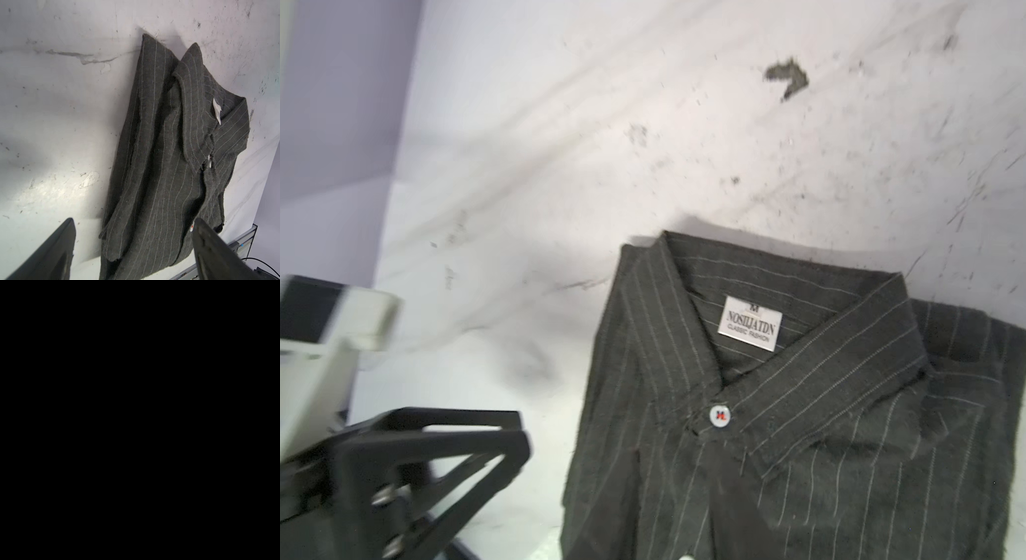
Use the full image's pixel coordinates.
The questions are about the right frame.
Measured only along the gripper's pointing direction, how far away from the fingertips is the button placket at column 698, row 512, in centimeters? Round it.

5 centimeters

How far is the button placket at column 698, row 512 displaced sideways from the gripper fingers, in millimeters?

right by 17 millimeters

